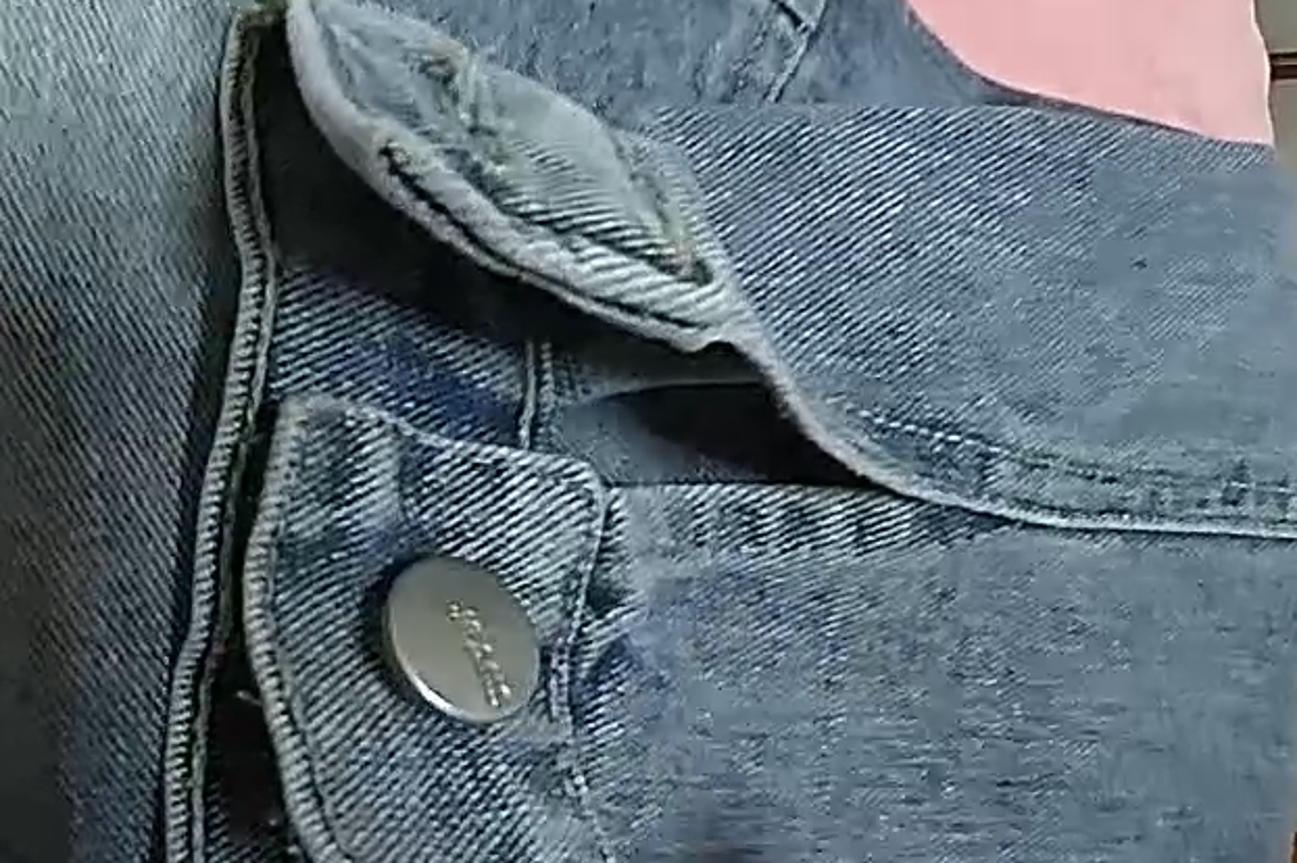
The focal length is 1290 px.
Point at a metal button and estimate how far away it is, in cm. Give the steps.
Pixel: (457, 638)
Edge pixels: (398, 570), (522, 711)
Size in the image = √((522 − 398)² + (711 − 570)²) = 188 px
Physical size ≈ 1.8 cm
Distance from the camera = focal length × physical size / size in the image = 1290 × 1.8 / 188 = 12.4 cm
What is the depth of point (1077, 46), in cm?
27.9
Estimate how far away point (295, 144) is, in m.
0.115
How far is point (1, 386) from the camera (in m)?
0.099
